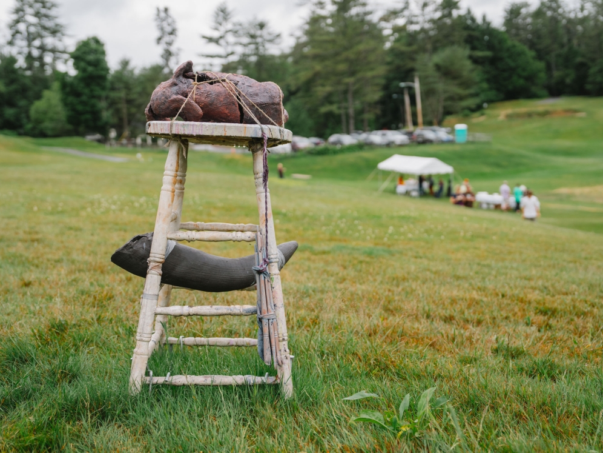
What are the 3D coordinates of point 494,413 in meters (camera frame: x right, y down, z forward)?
(0.91, 0.88, 2.12)

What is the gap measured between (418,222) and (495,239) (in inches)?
100

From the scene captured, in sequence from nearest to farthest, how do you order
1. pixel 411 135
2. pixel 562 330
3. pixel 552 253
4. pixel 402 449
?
pixel 402 449 < pixel 562 330 < pixel 552 253 < pixel 411 135

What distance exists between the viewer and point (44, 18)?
7121 centimetres

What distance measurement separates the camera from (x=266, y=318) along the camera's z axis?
7.72 ft

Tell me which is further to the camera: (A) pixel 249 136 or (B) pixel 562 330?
(B) pixel 562 330

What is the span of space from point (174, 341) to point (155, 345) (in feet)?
0.55

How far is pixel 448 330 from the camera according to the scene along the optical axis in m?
3.64

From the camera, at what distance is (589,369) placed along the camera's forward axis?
2.79 metres

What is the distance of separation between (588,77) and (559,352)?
9464 centimetres

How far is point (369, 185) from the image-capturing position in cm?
3263

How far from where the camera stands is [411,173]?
25642mm

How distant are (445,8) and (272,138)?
84.9 m

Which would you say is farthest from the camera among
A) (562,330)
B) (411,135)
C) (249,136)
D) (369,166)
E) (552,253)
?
(411,135)

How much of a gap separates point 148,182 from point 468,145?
36.1 metres

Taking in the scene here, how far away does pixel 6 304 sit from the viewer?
12.4ft

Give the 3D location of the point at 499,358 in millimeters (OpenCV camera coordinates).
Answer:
(1321, 879, 2989)

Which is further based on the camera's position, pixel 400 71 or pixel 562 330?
pixel 400 71

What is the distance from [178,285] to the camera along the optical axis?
2586 millimetres

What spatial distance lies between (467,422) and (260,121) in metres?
1.86

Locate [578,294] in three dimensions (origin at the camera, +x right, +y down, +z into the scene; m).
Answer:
(3.23, 0.79, 5.24)

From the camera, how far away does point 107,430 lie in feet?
6.51

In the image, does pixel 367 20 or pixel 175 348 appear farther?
pixel 367 20
